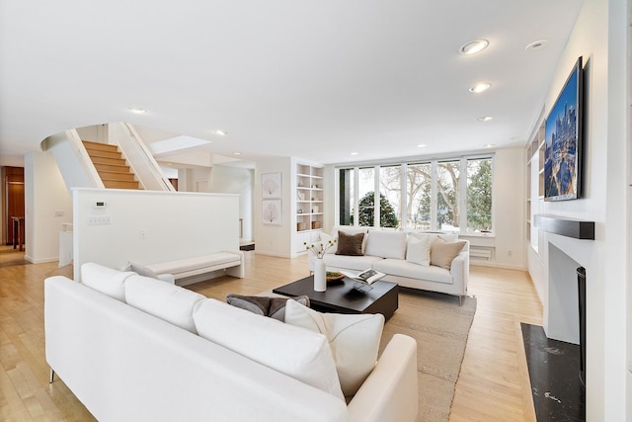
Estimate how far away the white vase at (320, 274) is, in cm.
307.0
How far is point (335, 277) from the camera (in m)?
3.33
